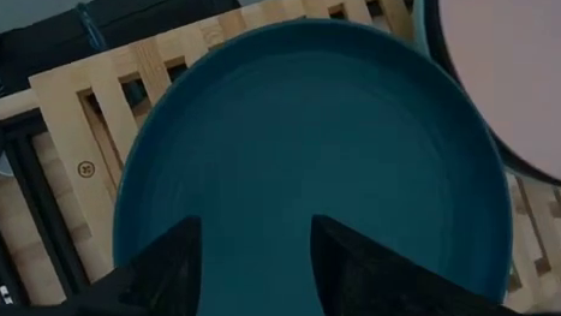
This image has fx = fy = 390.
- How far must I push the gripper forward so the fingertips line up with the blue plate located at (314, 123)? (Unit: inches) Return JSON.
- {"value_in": 3.7}
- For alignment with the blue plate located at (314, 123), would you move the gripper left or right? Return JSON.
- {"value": "right"}
